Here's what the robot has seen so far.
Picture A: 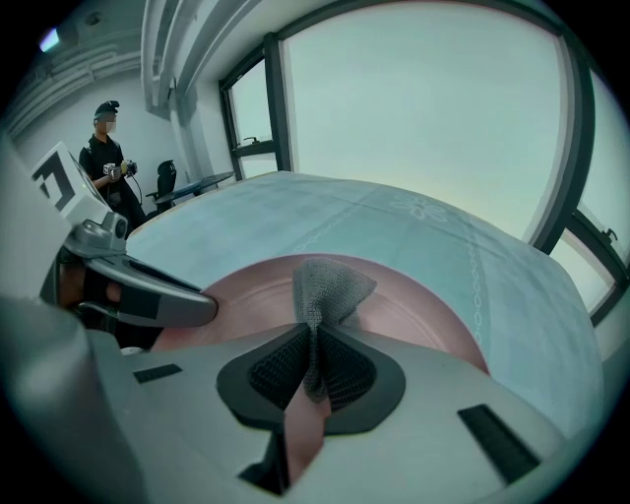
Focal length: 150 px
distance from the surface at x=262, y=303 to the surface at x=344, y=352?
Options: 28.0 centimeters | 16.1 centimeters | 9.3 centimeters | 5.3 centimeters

9.3 centimeters

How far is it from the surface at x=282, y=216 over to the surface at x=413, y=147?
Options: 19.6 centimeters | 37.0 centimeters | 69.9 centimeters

69.9 centimeters

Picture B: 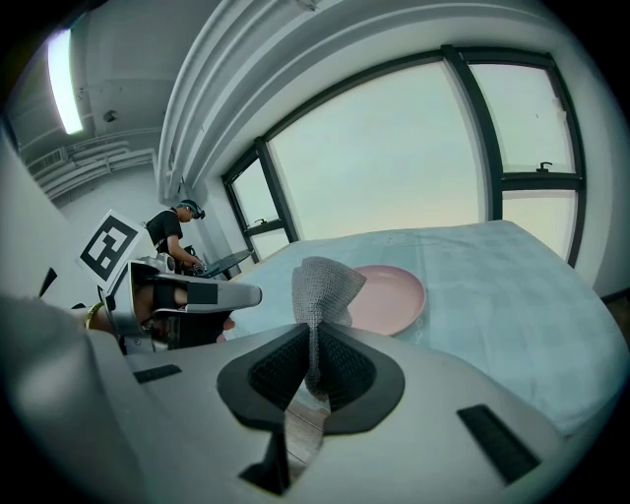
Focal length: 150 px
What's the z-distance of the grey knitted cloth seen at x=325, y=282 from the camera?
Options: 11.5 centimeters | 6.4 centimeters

11.5 centimeters

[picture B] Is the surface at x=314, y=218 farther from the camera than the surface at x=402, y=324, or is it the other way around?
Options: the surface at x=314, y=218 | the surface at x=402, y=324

the surface at x=314, y=218

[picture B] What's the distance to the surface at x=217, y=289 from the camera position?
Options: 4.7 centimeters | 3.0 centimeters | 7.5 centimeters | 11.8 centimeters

11.8 centimeters

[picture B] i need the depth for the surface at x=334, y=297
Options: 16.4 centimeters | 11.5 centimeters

11.5 centimeters

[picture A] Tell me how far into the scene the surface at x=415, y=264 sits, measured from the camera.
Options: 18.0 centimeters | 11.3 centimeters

18.0 centimeters

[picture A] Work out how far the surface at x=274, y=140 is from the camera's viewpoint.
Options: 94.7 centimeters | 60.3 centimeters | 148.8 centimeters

94.7 centimeters

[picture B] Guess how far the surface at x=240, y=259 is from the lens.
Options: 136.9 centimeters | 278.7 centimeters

136.9 centimeters

